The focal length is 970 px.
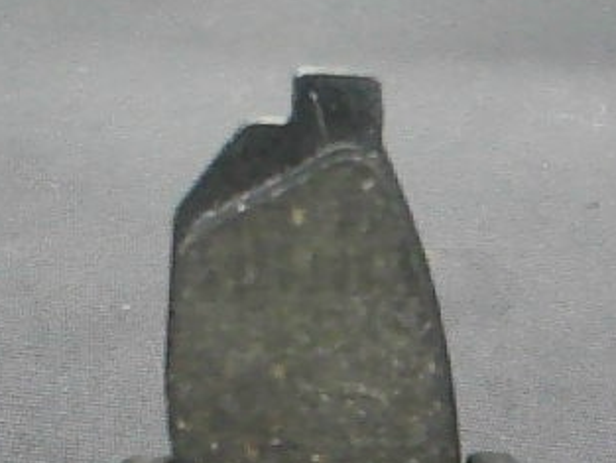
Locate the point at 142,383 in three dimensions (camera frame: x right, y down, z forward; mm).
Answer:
(-75, 69, 442)

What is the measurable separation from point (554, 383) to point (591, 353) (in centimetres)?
2.8

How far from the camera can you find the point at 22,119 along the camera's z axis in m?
0.618

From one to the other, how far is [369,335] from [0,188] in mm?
475

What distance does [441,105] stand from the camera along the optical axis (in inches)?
24.80

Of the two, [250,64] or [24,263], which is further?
[250,64]

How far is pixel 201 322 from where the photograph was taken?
0.125m

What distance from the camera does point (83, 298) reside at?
487 mm

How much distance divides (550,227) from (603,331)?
0.272 ft

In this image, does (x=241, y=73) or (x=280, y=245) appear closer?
(x=280, y=245)

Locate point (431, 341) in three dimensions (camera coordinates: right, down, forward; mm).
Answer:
(16, 14, 124)

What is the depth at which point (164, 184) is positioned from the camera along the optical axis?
56.3 cm

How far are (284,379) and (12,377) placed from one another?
352 mm

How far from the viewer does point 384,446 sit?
0.119 m

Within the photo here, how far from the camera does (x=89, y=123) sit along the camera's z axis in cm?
61.4

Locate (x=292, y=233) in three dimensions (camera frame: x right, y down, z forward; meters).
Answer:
(-0.002, 0.000, 0.125)

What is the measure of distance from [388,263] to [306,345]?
15mm

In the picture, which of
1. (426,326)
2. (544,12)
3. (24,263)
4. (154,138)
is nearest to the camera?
(426,326)

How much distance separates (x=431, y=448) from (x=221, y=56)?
58.6 centimetres

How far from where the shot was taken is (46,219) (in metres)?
0.538

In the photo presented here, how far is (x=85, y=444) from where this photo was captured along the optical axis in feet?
1.361

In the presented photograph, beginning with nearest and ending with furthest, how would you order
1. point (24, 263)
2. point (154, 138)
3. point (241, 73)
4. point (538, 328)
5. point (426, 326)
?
point (426, 326)
point (538, 328)
point (24, 263)
point (154, 138)
point (241, 73)

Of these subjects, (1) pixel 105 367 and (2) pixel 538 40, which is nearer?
(1) pixel 105 367
